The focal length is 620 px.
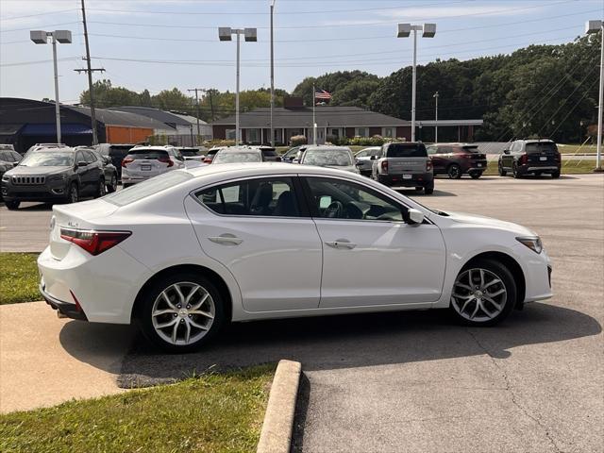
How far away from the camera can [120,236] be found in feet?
16.7

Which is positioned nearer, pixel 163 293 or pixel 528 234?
pixel 163 293

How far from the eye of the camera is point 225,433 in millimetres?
3705

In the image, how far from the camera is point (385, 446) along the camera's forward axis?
376 centimetres

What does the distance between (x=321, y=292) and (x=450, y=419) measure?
1.79m

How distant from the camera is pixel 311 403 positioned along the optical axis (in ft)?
14.3

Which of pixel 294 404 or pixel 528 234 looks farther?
pixel 528 234

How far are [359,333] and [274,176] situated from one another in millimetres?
1723

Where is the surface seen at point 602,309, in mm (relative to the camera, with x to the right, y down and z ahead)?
(3285, 902, 6809)

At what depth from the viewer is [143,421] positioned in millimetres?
3820

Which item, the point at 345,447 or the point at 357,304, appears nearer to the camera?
the point at 345,447

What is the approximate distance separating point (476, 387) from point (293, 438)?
1584 millimetres

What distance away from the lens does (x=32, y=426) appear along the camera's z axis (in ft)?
12.4

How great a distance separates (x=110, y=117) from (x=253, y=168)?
69.3 m

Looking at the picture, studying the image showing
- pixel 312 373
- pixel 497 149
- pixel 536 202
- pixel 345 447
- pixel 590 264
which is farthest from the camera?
pixel 497 149

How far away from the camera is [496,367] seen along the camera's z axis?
5.08m

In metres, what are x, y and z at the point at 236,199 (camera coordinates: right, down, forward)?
(-0.58, -0.24, 5.52)

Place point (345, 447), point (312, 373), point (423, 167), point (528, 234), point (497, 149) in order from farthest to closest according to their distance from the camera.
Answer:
point (497, 149), point (423, 167), point (528, 234), point (312, 373), point (345, 447)

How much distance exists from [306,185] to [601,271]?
5.21 m

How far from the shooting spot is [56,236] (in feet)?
18.0

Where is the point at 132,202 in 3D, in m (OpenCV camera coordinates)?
(-1.48, -0.21, 5.45)

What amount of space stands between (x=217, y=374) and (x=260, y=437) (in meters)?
1.29

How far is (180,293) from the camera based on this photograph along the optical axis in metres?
5.23
